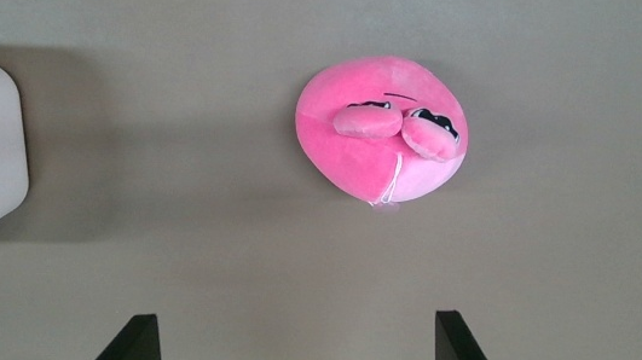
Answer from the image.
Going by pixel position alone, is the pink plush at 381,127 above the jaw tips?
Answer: Yes
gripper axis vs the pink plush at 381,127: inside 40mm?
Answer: No
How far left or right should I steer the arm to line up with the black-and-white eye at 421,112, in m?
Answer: 0.098m right
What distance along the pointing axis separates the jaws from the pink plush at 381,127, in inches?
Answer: 9.9in
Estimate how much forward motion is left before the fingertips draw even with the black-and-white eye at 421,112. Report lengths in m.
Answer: 0.275m
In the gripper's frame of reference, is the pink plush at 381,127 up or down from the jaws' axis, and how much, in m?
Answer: 0.051m up
